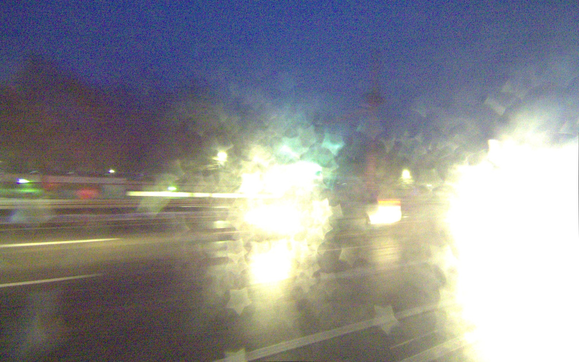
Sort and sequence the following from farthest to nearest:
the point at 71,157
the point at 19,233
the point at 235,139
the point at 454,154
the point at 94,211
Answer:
the point at 454,154
the point at 71,157
the point at 235,139
the point at 94,211
the point at 19,233

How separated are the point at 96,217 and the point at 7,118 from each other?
54.1ft

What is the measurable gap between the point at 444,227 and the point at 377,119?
10341mm

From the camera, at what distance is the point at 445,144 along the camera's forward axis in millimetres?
41947

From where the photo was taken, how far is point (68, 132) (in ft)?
121

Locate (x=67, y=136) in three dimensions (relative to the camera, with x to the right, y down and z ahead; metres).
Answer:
(-26.19, -5.29, 34.72)

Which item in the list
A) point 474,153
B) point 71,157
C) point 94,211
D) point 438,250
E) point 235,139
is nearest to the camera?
point 438,250

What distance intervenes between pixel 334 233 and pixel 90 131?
38.5 meters

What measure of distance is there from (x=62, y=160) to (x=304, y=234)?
41.3 m

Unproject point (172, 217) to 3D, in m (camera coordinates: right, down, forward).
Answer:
(-4.76, 1.30, 11.83)

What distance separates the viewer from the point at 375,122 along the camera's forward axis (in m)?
19.2

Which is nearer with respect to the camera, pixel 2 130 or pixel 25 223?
pixel 25 223

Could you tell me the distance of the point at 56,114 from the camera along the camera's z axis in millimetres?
31570

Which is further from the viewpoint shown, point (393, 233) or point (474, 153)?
point (474, 153)

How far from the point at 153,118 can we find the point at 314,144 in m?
19.9

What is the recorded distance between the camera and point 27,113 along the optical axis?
20.4 m

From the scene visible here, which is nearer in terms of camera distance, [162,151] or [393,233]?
[393,233]

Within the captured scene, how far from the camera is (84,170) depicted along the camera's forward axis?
179 feet

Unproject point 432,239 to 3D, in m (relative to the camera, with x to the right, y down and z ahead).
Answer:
(3.92, 1.50, 8.26)

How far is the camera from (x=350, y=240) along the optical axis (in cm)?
828

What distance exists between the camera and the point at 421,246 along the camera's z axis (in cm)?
721

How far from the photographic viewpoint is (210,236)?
8.15m

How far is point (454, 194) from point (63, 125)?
42267 mm
